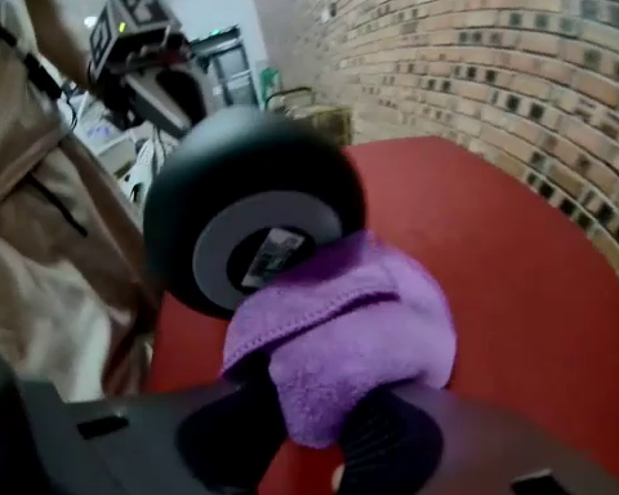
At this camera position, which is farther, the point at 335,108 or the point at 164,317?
the point at 335,108

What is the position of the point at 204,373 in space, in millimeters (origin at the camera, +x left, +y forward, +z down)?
(89, 131, 103)

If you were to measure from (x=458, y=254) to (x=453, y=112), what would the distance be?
0.73 m

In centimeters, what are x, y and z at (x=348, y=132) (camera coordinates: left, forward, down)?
(-31.3, 145.8, -94.2)

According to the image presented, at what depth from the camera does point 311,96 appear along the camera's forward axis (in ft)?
5.96

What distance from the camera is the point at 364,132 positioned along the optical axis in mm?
1251

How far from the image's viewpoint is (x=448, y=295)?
146 mm

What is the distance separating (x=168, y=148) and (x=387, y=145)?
651 mm

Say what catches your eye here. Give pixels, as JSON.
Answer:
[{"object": "kettle", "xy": [181, 186]}, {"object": "label", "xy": [274, 253]}]

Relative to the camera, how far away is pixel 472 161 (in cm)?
31.3

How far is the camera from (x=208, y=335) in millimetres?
156

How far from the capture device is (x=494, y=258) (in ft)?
0.53

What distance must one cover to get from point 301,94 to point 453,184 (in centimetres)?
216.2

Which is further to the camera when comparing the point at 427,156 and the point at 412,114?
the point at 412,114

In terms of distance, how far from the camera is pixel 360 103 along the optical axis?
45.48 inches

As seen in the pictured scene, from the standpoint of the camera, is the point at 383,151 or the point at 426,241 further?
the point at 383,151

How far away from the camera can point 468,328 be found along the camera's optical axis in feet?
0.40

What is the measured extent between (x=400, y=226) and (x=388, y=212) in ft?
0.10
